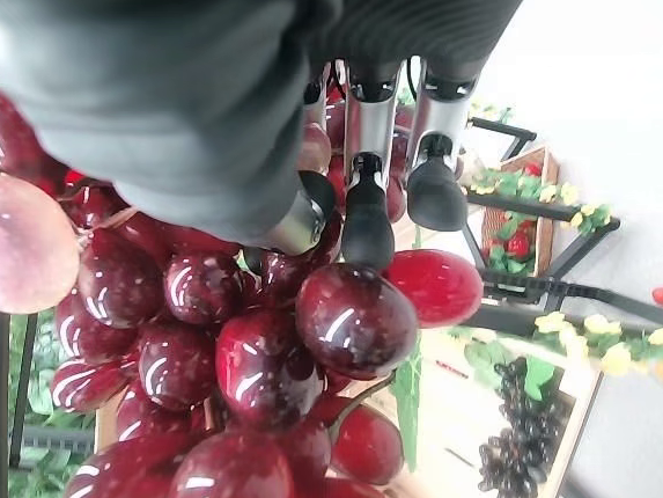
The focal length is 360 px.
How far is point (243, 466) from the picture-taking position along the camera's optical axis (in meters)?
0.08

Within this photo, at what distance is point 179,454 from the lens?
95 millimetres

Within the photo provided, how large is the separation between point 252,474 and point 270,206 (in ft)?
0.19

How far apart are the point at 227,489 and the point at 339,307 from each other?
0.145 feet

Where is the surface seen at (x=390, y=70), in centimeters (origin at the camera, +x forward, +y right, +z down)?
(12.0, 1.9, -5.7)

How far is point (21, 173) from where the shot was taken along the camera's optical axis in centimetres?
10.2

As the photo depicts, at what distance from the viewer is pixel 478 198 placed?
92.1 centimetres

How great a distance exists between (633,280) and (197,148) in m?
1.21

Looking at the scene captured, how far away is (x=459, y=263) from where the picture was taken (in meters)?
0.13

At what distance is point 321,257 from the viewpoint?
0.11m

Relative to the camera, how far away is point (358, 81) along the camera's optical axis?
0.12 meters

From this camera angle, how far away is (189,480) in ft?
0.25

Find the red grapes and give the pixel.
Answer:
(251, 368)

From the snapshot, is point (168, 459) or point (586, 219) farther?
point (586, 219)

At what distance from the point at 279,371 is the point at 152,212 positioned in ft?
0.15

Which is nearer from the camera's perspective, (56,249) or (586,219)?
(56,249)

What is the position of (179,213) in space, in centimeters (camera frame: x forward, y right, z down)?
(6.9, -2.9, -0.7)

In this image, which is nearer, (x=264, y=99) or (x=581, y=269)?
(x=264, y=99)
